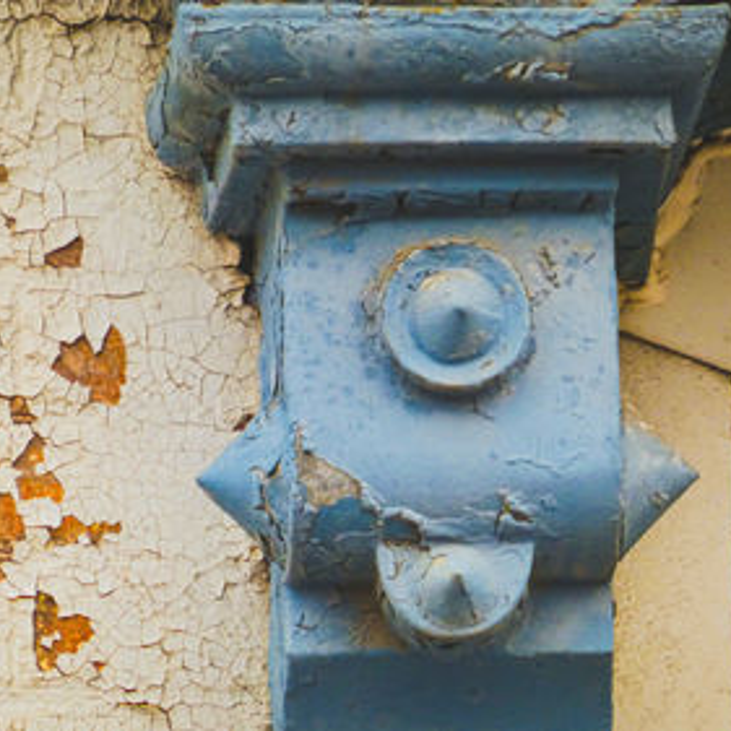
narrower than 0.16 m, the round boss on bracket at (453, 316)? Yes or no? yes
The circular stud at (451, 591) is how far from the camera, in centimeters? 146.0 cm
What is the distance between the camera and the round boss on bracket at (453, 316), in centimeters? 148.4 cm
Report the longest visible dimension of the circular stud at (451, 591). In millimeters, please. 81 mm
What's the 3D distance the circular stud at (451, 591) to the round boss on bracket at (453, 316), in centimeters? 15.5 cm
